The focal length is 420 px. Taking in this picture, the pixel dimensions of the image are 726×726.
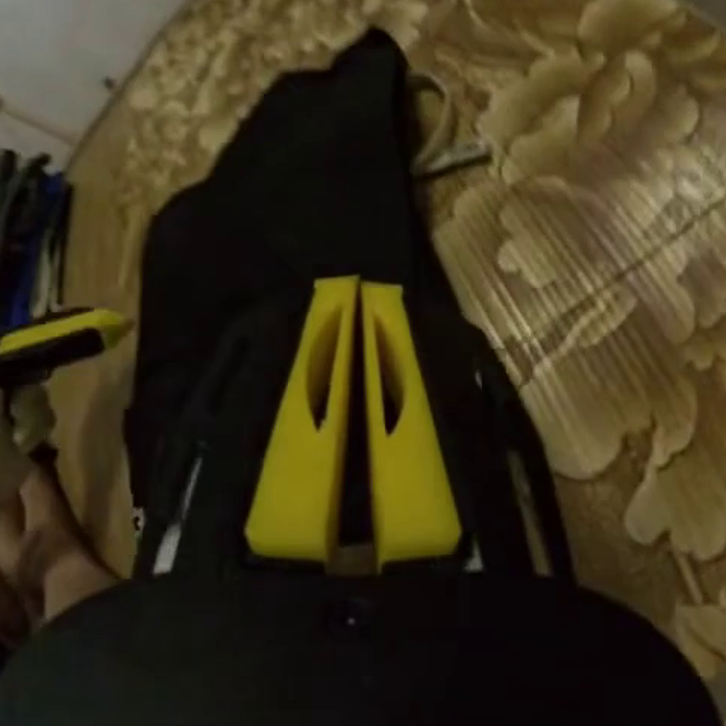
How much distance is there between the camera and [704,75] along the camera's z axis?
0.513 feet

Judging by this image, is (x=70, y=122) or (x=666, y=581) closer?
(x=666, y=581)

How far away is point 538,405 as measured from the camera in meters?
0.207

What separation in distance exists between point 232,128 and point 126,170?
0.932 ft

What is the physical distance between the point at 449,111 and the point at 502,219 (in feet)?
0.306

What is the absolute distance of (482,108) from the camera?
239mm

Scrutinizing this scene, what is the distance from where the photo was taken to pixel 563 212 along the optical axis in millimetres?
207

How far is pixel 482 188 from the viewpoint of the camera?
0.773 ft

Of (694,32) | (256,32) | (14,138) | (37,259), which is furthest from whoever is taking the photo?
(14,138)

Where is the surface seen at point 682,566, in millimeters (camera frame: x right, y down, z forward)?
(150, 102, 158)

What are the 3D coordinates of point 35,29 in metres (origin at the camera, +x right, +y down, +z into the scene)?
(-2.017, -1.911, 1.560)

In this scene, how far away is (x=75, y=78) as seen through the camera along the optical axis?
197.7 centimetres

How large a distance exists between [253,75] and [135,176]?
10.14 inches

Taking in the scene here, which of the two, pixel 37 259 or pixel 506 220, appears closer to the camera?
pixel 506 220

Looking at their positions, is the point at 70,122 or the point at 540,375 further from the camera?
the point at 70,122

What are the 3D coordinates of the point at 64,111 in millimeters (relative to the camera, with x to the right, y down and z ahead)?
(-2086, -1647, 2143)

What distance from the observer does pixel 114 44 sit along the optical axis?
6.203 ft

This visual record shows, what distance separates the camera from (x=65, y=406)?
0.568m

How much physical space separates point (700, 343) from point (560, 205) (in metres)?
0.105

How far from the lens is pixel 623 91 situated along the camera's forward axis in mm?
186

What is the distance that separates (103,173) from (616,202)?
0.784 metres

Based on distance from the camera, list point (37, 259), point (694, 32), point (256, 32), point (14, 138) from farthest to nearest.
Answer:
point (14, 138) > point (37, 259) > point (256, 32) > point (694, 32)

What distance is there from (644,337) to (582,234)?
0.208 feet
